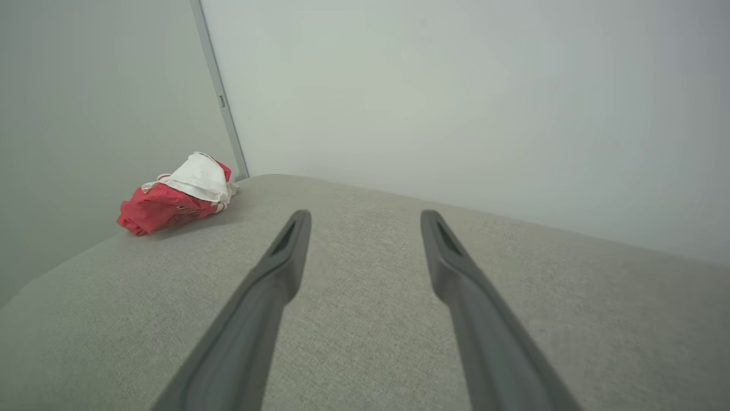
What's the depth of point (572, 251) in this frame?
By my estimate, point (572, 251) is 31.6 centimeters from the camera.
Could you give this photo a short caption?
A crumpled red and white cloth lies on a gray surface near a pale wall, seen between two gripper fingers.
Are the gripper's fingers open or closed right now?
Open
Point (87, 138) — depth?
Along the camera's viewing axis, point (87, 138) is 67.5 centimeters out.
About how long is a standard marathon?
A marathon is about 42.2 kilometers, or 26.2 miles, long.
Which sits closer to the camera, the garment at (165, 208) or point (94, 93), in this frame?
Of the garment at (165, 208) and point (94, 93), the camera is closer to the garment at (165, 208).
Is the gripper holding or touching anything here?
No, nothing
